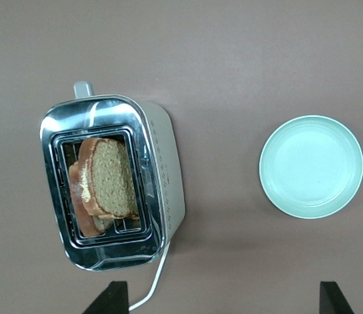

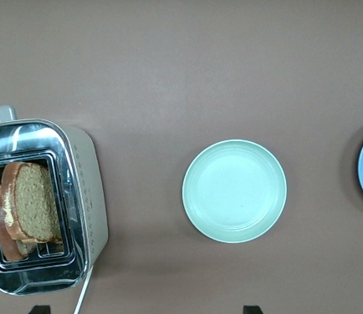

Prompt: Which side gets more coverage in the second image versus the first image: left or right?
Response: Right

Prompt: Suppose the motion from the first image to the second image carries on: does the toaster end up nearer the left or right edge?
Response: Left

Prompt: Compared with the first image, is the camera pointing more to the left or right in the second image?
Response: Right

